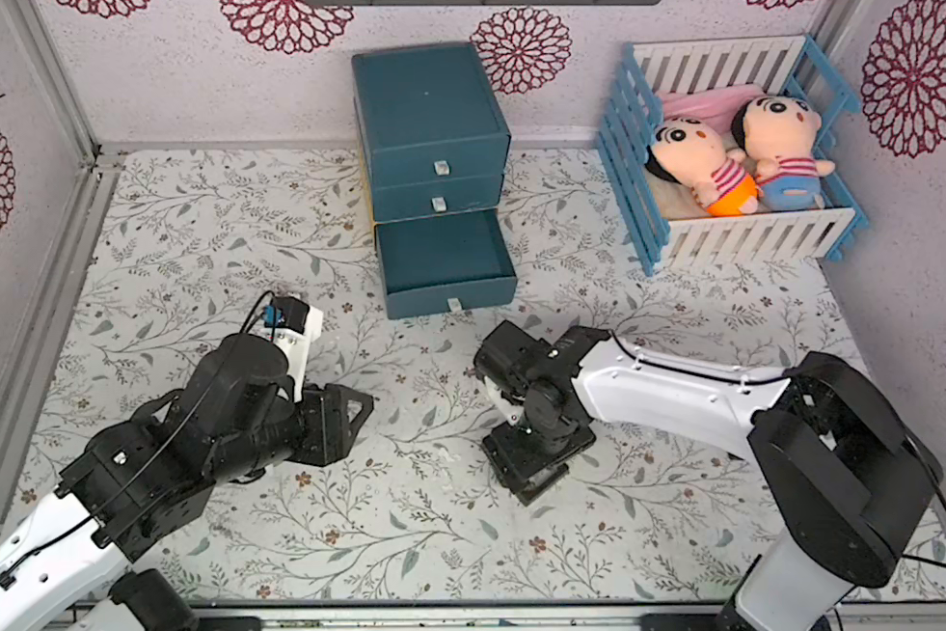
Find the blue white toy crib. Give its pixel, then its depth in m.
(719, 149), 1.049 m
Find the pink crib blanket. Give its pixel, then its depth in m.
(719, 105), 1.148 m
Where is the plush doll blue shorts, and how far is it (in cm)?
(776, 133), 104.2 cm
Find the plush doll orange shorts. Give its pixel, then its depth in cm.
(721, 178), 104.2 cm
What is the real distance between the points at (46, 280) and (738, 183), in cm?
106.0
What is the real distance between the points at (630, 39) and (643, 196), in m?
0.255
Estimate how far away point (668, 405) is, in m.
0.565
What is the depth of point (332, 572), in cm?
81.2
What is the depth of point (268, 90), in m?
1.199
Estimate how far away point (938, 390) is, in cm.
89.9
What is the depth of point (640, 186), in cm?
109.2
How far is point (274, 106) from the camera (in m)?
1.225
